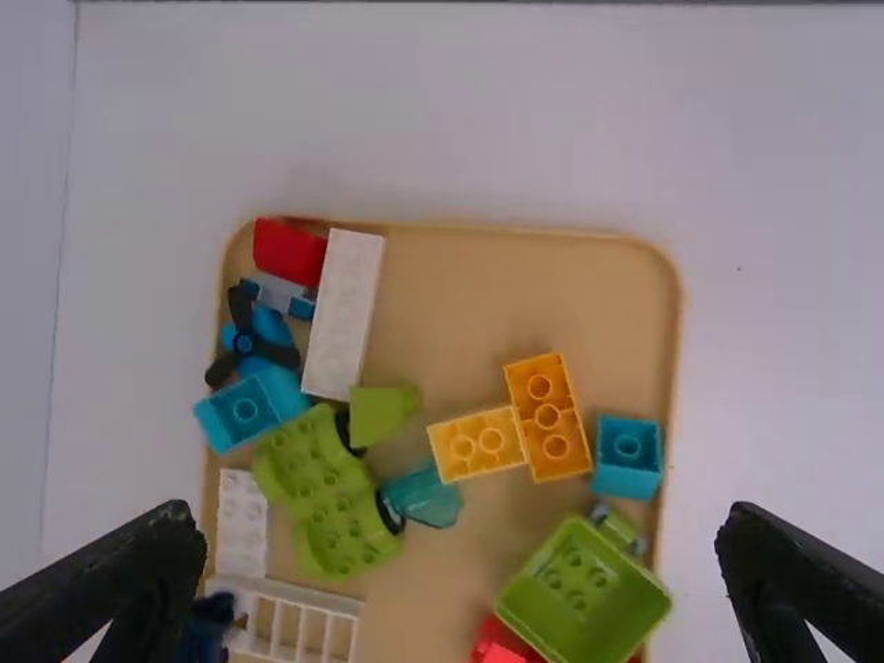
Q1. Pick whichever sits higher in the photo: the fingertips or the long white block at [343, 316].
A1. the long white block at [343, 316]

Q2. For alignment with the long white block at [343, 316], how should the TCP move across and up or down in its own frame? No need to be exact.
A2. 3 inches left, 2 inches down

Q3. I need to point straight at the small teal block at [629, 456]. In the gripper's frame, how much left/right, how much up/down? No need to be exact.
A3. 4 inches right, 4 inches down

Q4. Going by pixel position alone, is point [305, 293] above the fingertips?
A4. yes

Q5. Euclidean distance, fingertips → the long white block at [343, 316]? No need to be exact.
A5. 9 inches

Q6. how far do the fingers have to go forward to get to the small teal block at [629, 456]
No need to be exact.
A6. 6 inches

